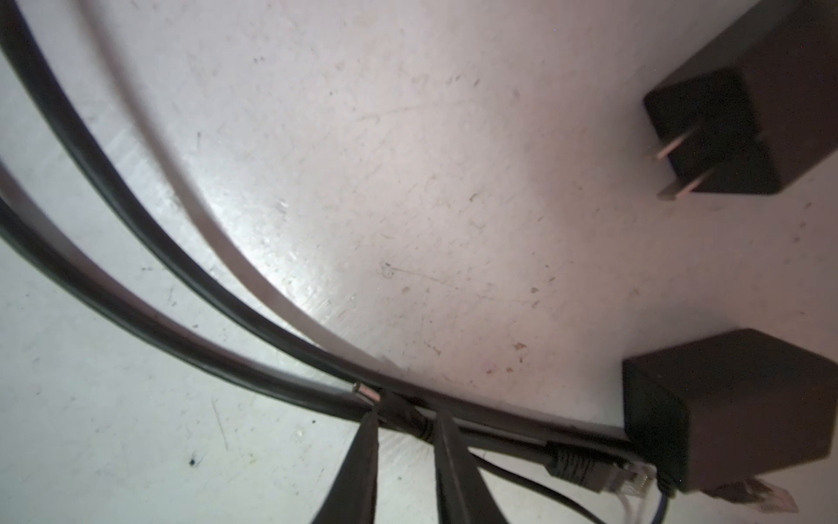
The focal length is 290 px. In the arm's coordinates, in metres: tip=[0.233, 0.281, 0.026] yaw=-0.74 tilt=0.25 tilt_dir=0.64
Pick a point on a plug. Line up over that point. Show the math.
Plug: at (398, 408)
Spot straight below the gripper: (397, 405)
Offset right in the picture ≈ 0.001 m
Offset up in the picture ≈ -0.001 m
Picture right, in the arm's axes = (cos(yaw), sin(yaw)) = (cos(-0.74), sin(-0.74)) = (0.738, -0.674)
Picture up, in the arm's axes = (-sin(yaw), cos(yaw)) = (0.674, 0.738)
Move = offset right * picture right + offset up * picture up = 0.001 * (0.738, -0.674) + (-0.001) * (0.674, 0.738) = (0.000, -0.001) m
Target = tip + move = (0.233, 0.281) + (0.000, -0.001) = (0.233, 0.280) m
Distance to move = sqrt(0.000^2 + (-0.001)^2) = 0.001 m
Already lined up (within 0.02 m)? 0.001 < 0.02, so yes
